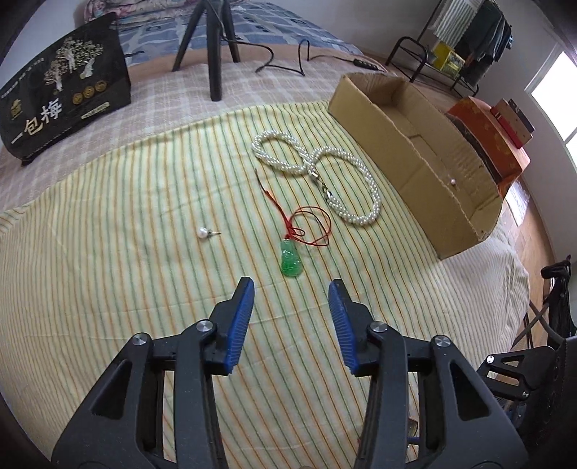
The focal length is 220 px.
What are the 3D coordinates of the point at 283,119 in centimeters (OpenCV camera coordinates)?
(-0.7, -13.0, 24.4)

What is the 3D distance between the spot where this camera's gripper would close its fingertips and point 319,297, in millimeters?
50

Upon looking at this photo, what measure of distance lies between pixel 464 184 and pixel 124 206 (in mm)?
454

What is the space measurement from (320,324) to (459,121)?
1.79 metres

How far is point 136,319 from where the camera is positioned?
12.8 cm

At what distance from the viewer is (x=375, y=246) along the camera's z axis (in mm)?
199

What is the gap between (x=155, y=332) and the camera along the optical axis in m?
0.13

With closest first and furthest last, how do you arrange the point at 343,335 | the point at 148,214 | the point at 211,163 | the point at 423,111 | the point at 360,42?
the point at 343,335, the point at 148,214, the point at 211,163, the point at 423,111, the point at 360,42

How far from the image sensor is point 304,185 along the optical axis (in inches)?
8.38

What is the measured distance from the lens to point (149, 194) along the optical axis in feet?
0.56

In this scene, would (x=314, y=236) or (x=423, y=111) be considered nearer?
(x=314, y=236)

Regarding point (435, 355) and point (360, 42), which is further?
point (360, 42)

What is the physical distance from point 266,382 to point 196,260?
107 mm

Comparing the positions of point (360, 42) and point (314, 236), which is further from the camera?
point (360, 42)

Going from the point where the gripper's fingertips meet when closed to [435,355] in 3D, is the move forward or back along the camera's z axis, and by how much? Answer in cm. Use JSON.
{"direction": "back", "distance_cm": 7.4}

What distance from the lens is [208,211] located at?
179 millimetres

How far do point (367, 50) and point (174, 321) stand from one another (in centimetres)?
226.4

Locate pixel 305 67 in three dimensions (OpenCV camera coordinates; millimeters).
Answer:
(31, -300, 338)

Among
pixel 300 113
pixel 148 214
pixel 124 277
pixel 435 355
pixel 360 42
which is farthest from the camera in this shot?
pixel 360 42

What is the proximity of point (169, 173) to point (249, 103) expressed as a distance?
5.51 inches

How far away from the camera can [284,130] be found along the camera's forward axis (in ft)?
0.79

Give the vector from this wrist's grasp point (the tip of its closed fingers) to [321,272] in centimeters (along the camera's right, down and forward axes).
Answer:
(2.6, 0.2, 4.7)

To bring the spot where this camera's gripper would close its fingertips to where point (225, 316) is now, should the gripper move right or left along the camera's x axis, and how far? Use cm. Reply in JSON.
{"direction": "left", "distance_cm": 2.6}

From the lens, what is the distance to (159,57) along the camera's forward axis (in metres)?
0.29

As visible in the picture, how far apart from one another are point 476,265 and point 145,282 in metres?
0.38

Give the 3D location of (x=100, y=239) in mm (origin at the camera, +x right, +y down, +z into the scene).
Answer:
(-167, 11, 143)

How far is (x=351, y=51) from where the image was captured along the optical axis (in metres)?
0.52
